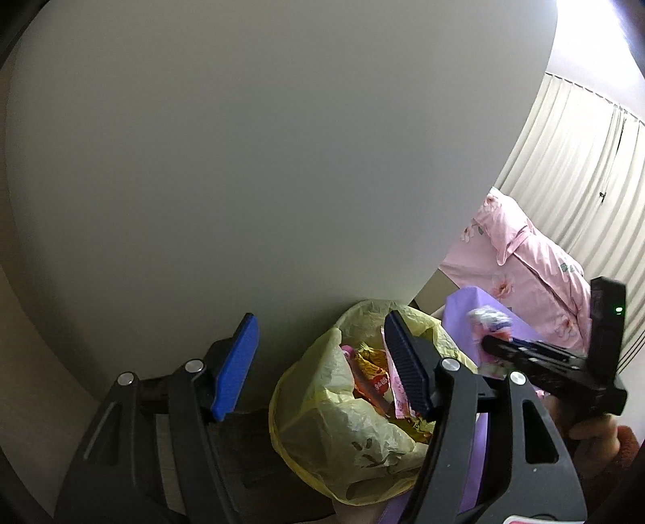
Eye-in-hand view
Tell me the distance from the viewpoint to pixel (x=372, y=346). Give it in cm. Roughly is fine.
33
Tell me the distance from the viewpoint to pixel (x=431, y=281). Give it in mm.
1118
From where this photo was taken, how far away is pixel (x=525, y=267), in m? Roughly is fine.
0.68
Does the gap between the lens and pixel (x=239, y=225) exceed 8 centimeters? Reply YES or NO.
YES.
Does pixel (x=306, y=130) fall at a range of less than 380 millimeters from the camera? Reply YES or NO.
YES.
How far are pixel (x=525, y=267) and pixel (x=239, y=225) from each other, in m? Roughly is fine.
0.95
